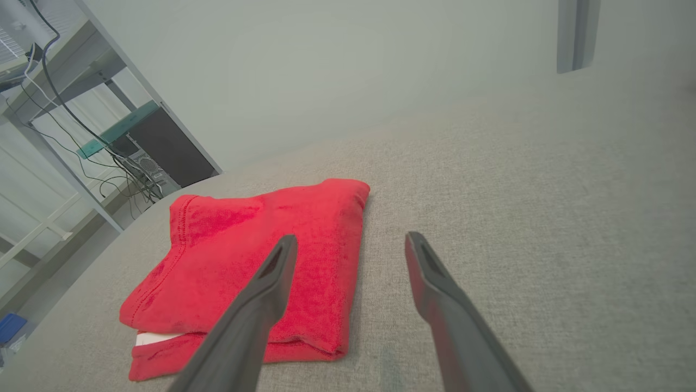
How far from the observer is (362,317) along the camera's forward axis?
0.168 meters

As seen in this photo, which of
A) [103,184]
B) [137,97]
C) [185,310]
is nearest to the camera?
[185,310]

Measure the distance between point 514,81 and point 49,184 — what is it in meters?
2.898

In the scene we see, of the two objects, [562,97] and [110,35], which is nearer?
[562,97]

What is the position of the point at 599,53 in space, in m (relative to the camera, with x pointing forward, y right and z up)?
(0.524, 0.492, 0.281)

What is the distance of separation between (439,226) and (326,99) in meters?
0.572

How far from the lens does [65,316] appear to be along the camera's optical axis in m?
0.349

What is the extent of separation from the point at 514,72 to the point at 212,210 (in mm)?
633

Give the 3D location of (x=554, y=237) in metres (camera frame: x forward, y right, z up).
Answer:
(0.157, 0.124, -0.025)

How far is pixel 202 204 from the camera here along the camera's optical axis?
0.273 meters

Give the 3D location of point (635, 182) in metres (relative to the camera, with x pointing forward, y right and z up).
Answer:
(0.163, 0.182, 0.009)

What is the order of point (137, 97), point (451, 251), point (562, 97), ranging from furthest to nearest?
1. point (137, 97)
2. point (562, 97)
3. point (451, 251)

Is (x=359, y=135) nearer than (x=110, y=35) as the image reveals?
Yes

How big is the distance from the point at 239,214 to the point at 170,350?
126 millimetres

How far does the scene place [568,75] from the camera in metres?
0.293

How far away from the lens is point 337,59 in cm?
62.4

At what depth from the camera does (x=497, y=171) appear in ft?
0.708

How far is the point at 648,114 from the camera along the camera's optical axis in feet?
0.663

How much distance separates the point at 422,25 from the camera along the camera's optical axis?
0.552 metres

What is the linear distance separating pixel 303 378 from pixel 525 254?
0.155 meters

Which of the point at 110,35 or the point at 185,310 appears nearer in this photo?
the point at 185,310

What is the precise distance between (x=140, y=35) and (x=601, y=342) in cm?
96.0

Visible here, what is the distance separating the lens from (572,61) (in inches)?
21.35
